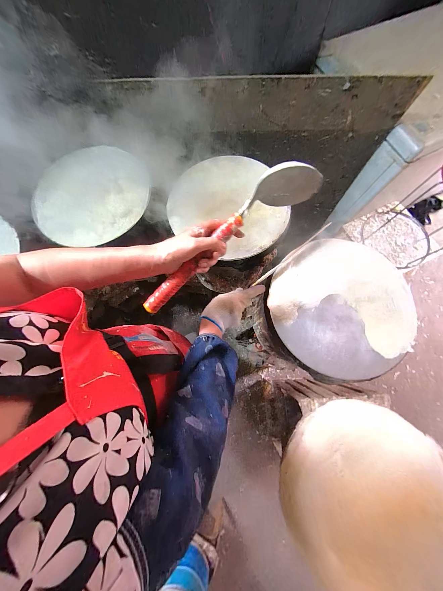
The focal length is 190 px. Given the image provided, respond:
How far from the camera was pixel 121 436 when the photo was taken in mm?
199

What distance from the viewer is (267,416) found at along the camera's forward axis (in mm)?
1213

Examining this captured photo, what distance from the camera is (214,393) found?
1.092 feet

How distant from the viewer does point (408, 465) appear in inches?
18.25

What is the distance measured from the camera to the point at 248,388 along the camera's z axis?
1.272 m

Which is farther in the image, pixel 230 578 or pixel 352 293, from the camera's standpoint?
pixel 230 578

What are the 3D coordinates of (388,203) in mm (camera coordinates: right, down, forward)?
(999, -552, 1159)

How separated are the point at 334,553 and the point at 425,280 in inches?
69.94

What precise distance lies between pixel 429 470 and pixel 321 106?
1.135 metres

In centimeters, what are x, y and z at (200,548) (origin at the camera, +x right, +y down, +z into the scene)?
(-9.4, 113.9, 87.0)

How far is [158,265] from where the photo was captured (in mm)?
316

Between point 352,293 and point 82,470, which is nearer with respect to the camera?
point 82,470

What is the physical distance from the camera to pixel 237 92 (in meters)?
0.661

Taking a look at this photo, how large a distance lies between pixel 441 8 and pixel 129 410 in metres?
2.229

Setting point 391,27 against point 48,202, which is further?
point 391,27

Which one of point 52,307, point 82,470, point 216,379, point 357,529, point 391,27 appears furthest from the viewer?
point 391,27

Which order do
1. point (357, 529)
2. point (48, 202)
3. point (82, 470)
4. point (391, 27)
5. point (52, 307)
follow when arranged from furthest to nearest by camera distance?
point (391, 27) → point (48, 202) → point (357, 529) → point (52, 307) → point (82, 470)

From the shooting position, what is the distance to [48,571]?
12.1cm

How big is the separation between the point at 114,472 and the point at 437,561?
0.734 m

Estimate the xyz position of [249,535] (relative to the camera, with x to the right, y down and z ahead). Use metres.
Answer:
(0.165, 1.409, 1.138)

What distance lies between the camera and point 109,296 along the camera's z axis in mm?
1042

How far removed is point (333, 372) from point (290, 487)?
0.986ft

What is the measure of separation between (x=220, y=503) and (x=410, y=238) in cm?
188.6
